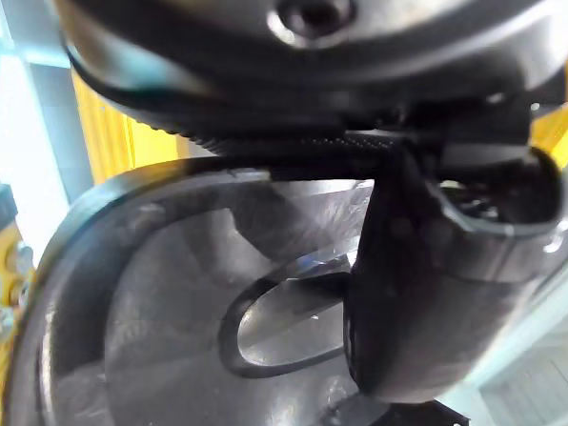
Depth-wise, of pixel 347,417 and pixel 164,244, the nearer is pixel 164,244.
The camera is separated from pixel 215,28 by 44 mm.
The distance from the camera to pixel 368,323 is 75 mm.
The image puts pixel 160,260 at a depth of 81 mm.
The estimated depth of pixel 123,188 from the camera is 70 mm.
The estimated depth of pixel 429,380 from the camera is 70 mm.
